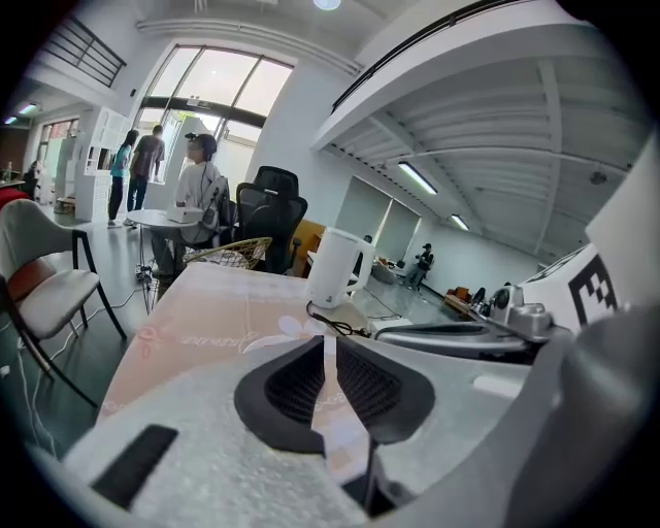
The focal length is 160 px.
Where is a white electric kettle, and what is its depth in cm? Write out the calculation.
Location: (335, 266)
Edge pixels: (313, 263), (367, 281)
Span in the image = √((367 − 313)² + (281 − 263)²) = 57 px
Physical span ≈ 18.6 cm
Distance = focal length × physical span / span in the image = 160 × 18.6 / 57 = 52.2 cm
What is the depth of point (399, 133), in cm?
179.9
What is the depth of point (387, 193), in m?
4.38
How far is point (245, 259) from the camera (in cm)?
102.4
